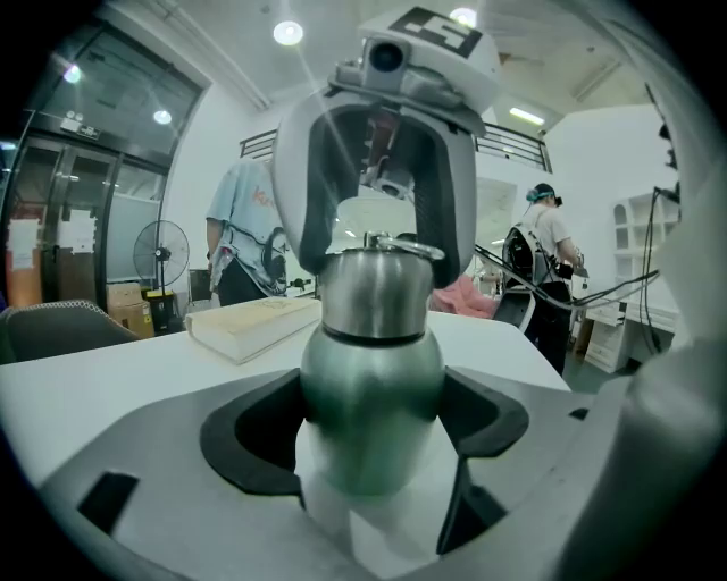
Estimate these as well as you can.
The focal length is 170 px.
How far away does the spot at pixel (258,320) sit from the point where this was shot? Roughly is fine.
Answer:
22 cm.
What's the straight distance from the spot at pixel (258,320) over to the spot at pixel (386,342)? Roughly is fine.
Answer:
23 cm.
Distance from camera: which is greater, the spot at pixel (448,302) or the spot at pixel (303,187)?
Answer:
The spot at pixel (448,302).
what depth is the spot at pixel (446,414) at
Roughly is fine.
Answer:
8 cm.
Please tell me the depth of the spot at pixel (466,245) as seen from the camera. Roughly is fine.
Answer:
7 cm.
Is the spot at pixel (337,347) in excess of 3 cm from the lens? True or false?
Answer:
True.
Could you estimate how far the spot at pixel (386,342) is from the camera? Roughly is fine.
Answer:
7 cm.
